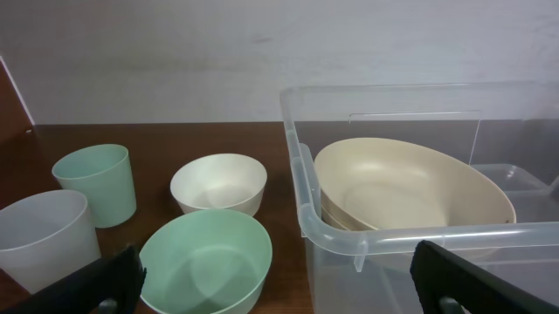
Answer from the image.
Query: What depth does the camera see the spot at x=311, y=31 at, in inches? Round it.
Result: 21 inches
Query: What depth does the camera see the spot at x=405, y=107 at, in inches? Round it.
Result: 16 inches
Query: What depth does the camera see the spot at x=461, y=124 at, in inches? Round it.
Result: 16 inches
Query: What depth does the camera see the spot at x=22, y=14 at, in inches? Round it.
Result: 21 inches
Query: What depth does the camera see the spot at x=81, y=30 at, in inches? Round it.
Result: 22 inches
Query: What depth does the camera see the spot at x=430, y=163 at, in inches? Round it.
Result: 15 inches
